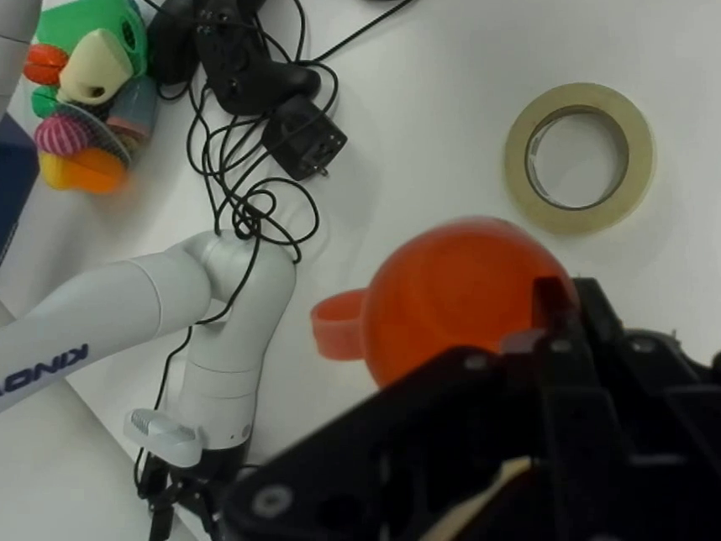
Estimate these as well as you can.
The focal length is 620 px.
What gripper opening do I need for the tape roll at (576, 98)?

The tape roll at (576, 98): about 0.113 m.

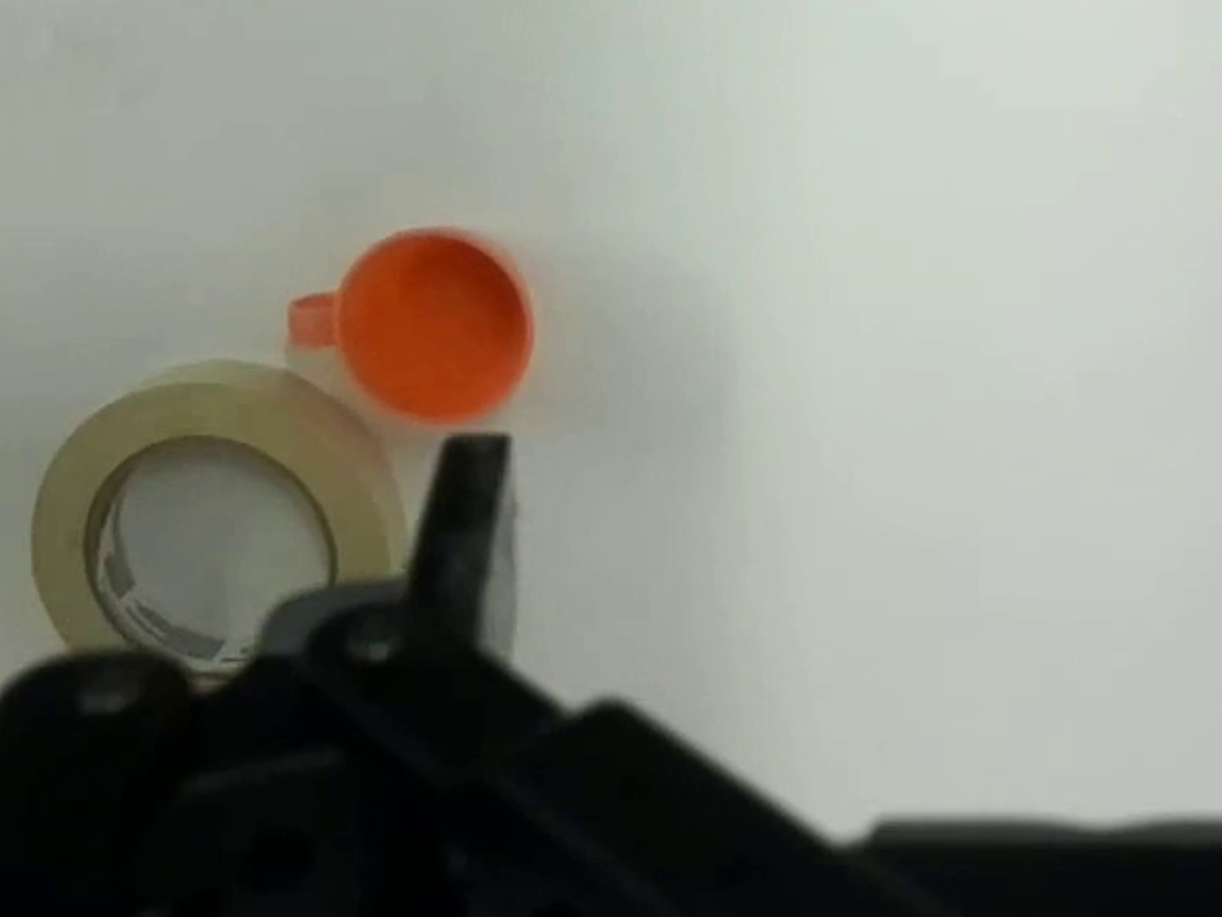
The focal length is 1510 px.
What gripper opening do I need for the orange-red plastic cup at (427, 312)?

The orange-red plastic cup at (427, 312): about 0.061 m.

